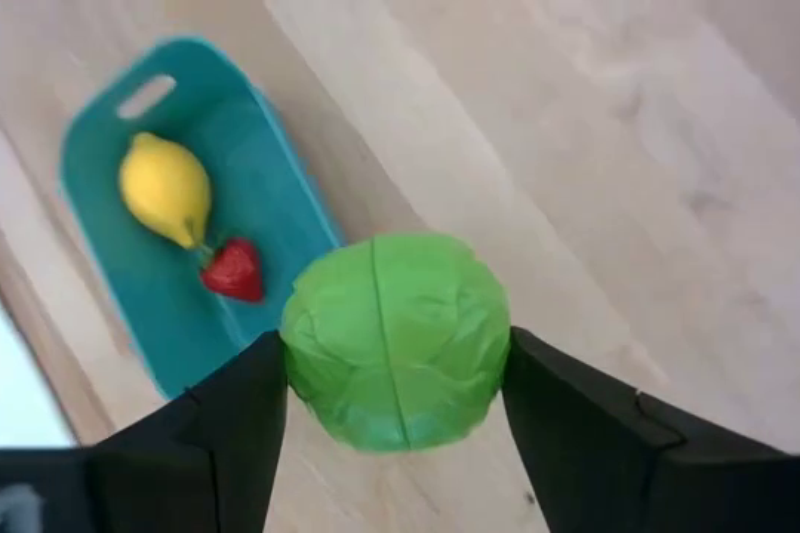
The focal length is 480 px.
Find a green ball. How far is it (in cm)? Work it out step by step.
Location: (396, 357)
Opposite edges: (286, 349), (509, 335)
Size in pixels = √((509 - 286)² + (349 - 335)²) = 223 px
Physical size ≈ 4.3 cm
Depth = focal length · physical size / size in pixels = 480 · 4.3 / 223 = 9.3 cm
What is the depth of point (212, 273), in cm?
23.0
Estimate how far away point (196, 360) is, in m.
0.238
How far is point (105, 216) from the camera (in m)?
0.231
